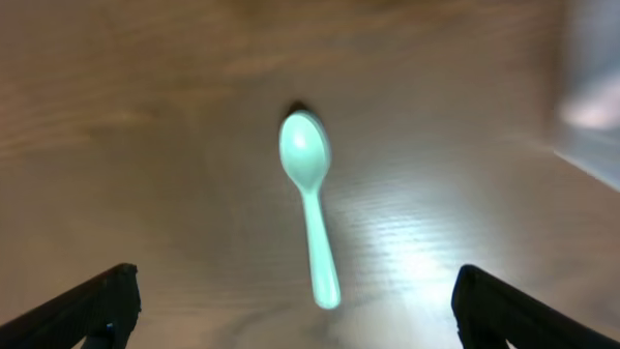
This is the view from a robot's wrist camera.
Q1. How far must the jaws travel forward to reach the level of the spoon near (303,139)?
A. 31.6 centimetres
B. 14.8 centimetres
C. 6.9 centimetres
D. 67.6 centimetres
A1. B

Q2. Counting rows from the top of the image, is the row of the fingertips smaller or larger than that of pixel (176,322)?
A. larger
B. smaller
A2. B

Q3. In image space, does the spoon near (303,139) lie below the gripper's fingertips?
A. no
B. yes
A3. A

